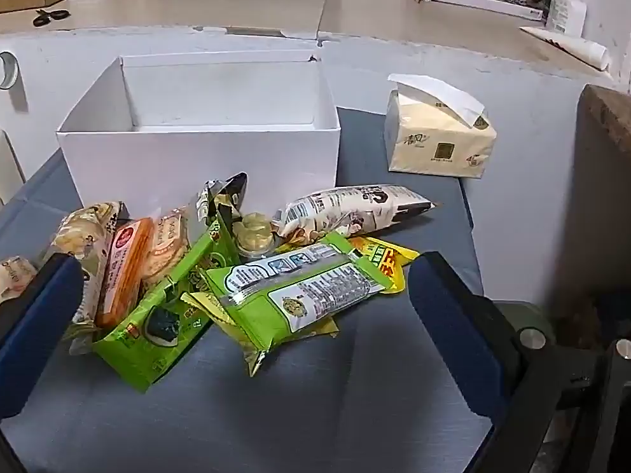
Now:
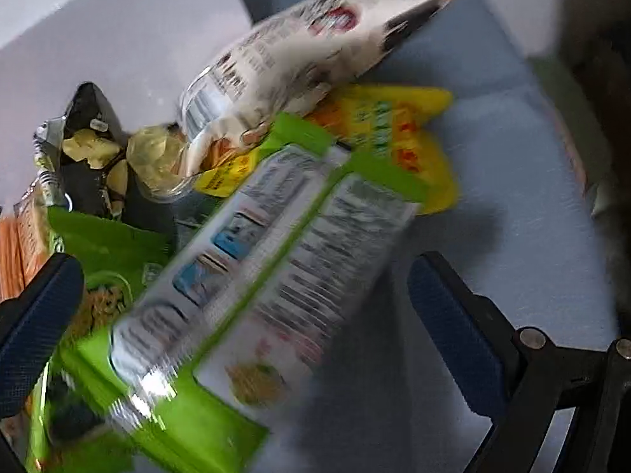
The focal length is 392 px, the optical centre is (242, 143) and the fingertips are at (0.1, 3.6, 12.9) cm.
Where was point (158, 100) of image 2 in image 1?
[269, 203]
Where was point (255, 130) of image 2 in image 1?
[318, 232]
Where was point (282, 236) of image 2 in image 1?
[319, 267]
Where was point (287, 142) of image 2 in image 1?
[330, 243]
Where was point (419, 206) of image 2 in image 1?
[383, 288]
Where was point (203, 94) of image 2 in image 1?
[302, 204]
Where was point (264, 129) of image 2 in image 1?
[322, 234]
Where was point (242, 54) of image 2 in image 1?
[327, 195]
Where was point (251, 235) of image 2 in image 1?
[305, 262]
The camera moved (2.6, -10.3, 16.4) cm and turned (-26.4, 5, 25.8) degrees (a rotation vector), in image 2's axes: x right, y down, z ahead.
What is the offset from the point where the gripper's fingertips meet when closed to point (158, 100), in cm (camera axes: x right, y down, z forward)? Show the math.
Match in image 1: (269, 203)
Lens distortion: small
Corrected for the turn = (269, 203) rotated by (26.4, -5, -25.8) degrees = (218, 13)
Shift in y = 13 − 100 = -87 px
Pixels from centre = 13 − 143 = -130 px
Depth = (focal length × move down − pixels from centre × move ahead) / shift = (392 × (-10.3) − (-130) × 16.4) / (-87) = (-4037.6 − (-2132)) / (-87) = -1905.6 / (-87) = 21.9 cm
Right of the camera = (x − centre x) × depth / focal length = (158 − 242) × 21.9 / 392 = -4.7 cm
Down from the camera = (y − centre y) × depth / focal length = (100 − 143) × 21.9 / 392 = -2.4 cm
From the fingertips = (right, down, depth) − fingertips = (-4.7, -2.4, 21.9) − (0.1, 3.6, 12.9) = (-4.8, -6.0, 9.0) cm
Would the fingertips close on that exact spot? no
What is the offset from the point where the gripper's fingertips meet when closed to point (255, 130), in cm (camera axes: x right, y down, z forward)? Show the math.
Match in image 1: (318, 232)
Lens distortion: small
Corrected for the turn = (318, 232) rotated by (26.4, -5, -25.8) degrees = (275, 19)
Shift in y = 19 − 130 = -111 px
Pixels from centre = 19 − 143 = -124 px
Depth = (focal length × move down − pixels from centre × move ahead) / shift = (392 × (-10.3) − (-124) × 16.4) / (-111) = (-4037.6 − (-2033.6)) / (-111) = -2004 / (-111) = 18.1 cm
Right of the camera = (x − centre x) × depth / focal length = (255 − 242) × 18.1 / 392 = 0.6 cm
Down from the camera = (y − centre y) × depth / focal length = (130 − 143) × 18.1 / 392 = -0.6 cm
From the fingertips = (right, down, depth) − fingertips = (0.6, -0.6, 18.1) − (0.1, 3.6, 12.9) = (0.5, -4.2, 5.2) cm
Would the fingertips close on that exact spot? no
